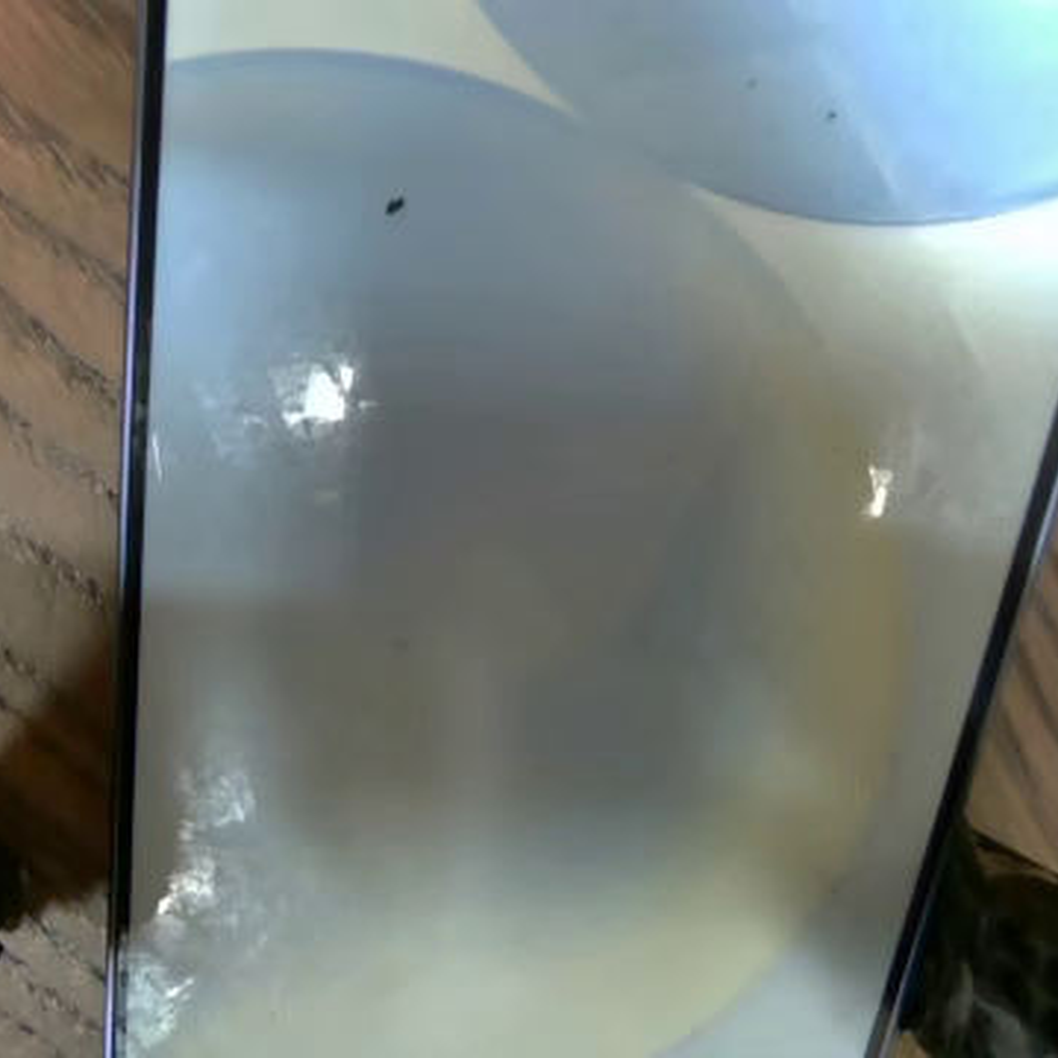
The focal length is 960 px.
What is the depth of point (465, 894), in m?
0.09
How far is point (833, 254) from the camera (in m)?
0.08
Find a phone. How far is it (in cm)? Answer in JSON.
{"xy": [627, 280], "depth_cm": 7.9}
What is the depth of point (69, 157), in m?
0.08
